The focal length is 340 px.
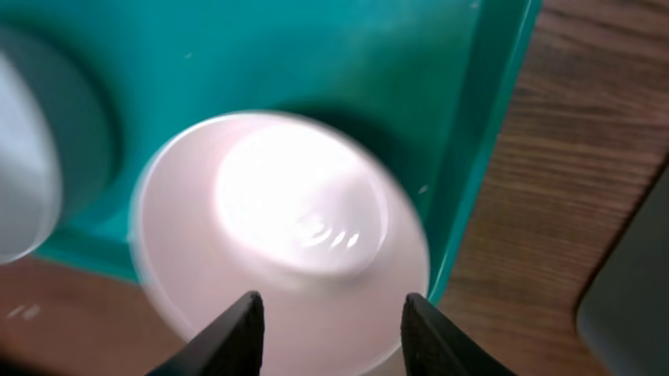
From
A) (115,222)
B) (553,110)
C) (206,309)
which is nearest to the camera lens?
(553,110)

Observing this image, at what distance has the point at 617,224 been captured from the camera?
0.147 metres

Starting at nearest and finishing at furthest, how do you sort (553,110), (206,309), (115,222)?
(553,110) < (206,309) < (115,222)

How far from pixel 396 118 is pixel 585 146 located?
0.259 ft

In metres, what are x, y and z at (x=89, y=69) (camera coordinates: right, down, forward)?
(-0.122, -0.059, 0.170)

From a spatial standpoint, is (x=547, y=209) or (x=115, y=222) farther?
(x=115, y=222)

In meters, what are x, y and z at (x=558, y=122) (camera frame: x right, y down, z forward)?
(0.094, -0.026, 0.139)

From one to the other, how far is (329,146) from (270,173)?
0.031m

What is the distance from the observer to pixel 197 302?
15.7cm

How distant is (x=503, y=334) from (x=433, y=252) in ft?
0.226

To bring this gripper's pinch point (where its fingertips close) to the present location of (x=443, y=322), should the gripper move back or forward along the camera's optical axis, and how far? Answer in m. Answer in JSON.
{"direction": "back", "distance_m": 0.021}

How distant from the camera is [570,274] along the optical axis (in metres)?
0.159

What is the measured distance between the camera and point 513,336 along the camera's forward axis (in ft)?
0.580

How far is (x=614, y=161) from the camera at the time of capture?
139mm

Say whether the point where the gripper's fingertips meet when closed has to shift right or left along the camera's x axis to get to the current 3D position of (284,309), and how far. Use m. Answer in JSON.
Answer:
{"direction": "left", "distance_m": 0.023}

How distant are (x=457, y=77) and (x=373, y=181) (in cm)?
5.5

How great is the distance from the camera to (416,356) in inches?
3.19

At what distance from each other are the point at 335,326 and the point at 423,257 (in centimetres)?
6.0

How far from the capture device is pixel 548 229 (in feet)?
0.505

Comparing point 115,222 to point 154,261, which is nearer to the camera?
point 154,261

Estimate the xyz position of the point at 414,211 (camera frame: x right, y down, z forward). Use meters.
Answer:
(0.039, 0.012, 0.161)

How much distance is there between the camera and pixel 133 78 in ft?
0.546

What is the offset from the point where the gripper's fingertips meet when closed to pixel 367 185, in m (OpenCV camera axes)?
(0.016, -0.035, 0.055)

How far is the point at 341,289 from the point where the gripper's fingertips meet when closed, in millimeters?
69

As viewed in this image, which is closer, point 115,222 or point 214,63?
point 214,63

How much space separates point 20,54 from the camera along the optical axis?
0.145 meters

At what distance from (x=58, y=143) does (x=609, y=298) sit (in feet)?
0.823
